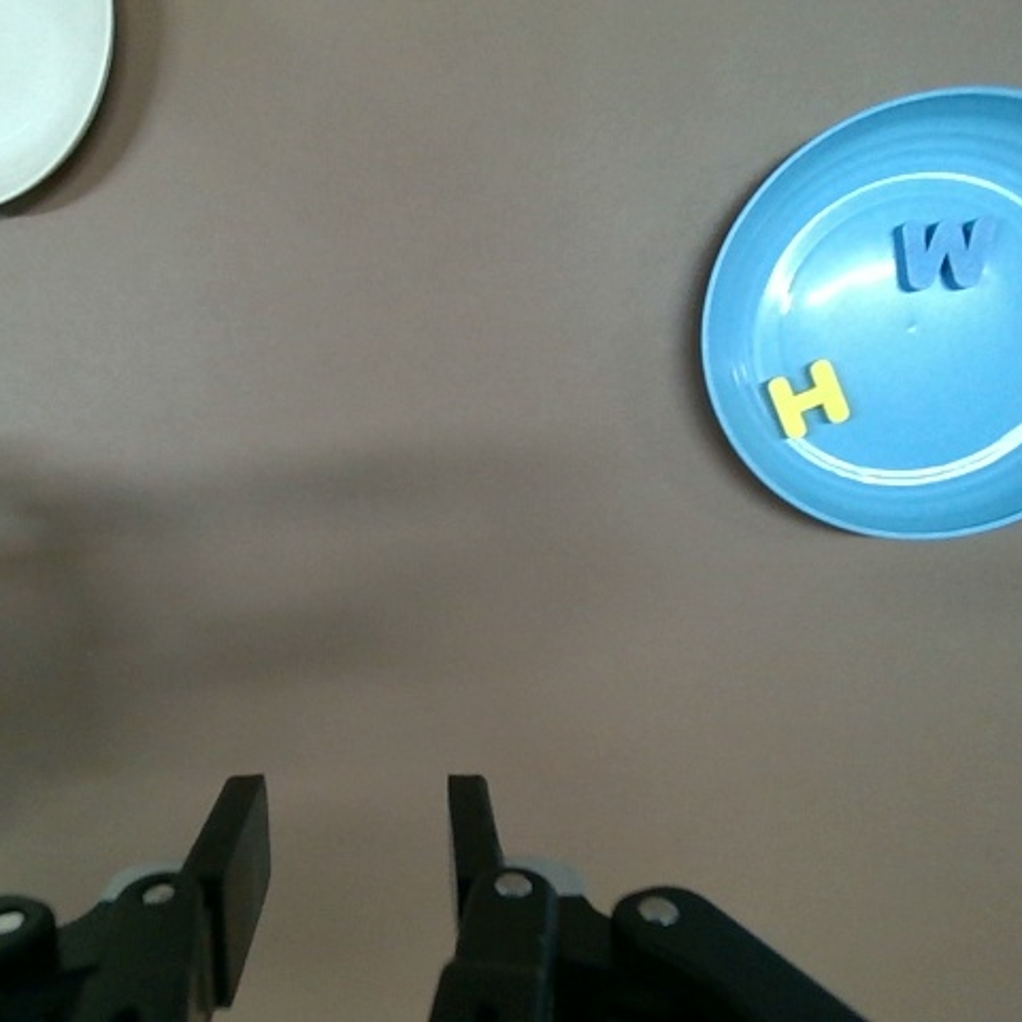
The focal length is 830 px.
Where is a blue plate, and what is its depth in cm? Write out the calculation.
Location: (895, 331)
Edges: (894, 103), (894, 535)
Size in pixels = 535 − 103 = 432 px
True size ≈ 19.4 cm
Depth = focal length × true size ÷ size in pixels = 830 × 19.4 ÷ 432 = 37.3 cm
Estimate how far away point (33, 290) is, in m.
0.476
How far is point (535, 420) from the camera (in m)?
0.434
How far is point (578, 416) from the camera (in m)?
0.429
